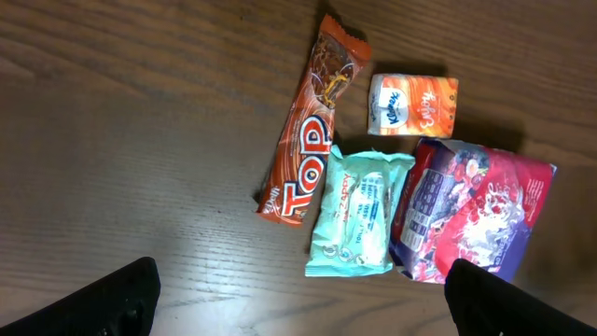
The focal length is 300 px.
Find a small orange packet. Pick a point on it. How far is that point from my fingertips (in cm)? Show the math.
Where the fingertips would meet: pixel (297, 276), depth ≈ 9.5 cm
Small orange packet: pixel (411, 99), depth ≈ 25.0 cm
Forward = object depth - fingertip depth = 25.0 - 9.5 = 15.5 cm
Right of the fingertips ≈ 9.3 cm
Down from the fingertips ≈ -9.1 cm
Distance = √(forward² + right² + down²) = √(15.5² + 9.3² + (-9.1)²) = 20.2 cm
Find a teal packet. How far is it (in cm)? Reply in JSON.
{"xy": [366, 177], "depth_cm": 25.8}
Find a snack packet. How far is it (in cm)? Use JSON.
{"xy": [478, 187], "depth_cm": 25.1}
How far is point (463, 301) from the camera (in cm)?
8.6
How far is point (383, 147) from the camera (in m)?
0.29
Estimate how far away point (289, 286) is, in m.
0.31
